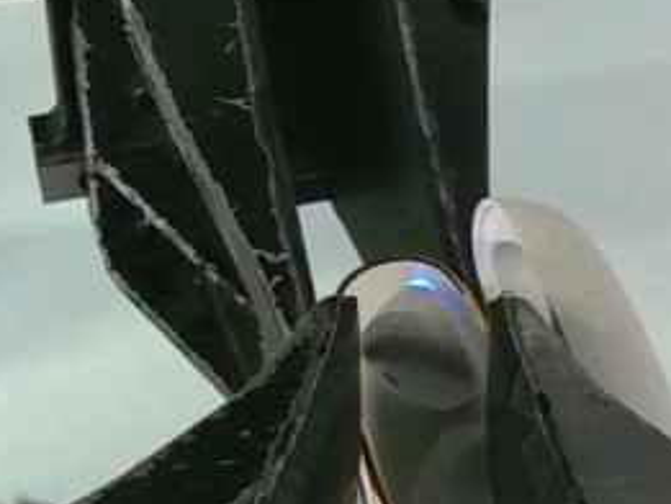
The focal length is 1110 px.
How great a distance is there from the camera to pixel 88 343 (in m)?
0.604

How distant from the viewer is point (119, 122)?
7.51 inches

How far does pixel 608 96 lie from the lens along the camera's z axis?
2.308 ft

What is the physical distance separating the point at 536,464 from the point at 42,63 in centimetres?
66.5

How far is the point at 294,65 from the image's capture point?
20.4 centimetres

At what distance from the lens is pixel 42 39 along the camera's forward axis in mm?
723

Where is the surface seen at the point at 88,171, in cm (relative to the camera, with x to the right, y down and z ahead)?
(-4.3, -1.5, 20.1)

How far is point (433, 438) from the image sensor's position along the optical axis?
0.470ft

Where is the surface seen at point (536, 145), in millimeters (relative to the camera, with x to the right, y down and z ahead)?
(126, -67, 680)

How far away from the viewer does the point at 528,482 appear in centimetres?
9.3

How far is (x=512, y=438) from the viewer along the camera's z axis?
4.20 inches

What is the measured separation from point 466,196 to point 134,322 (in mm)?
458

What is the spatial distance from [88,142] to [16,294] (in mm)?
445

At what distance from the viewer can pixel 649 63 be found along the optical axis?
0.719 metres

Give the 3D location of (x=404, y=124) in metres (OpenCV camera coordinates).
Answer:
(0.012, -0.021, 0.178)
